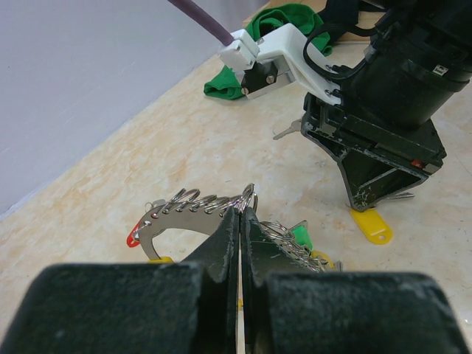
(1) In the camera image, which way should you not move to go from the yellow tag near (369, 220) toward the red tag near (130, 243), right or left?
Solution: Right.
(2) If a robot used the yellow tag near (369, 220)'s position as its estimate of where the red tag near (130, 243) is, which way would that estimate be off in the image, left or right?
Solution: Right.
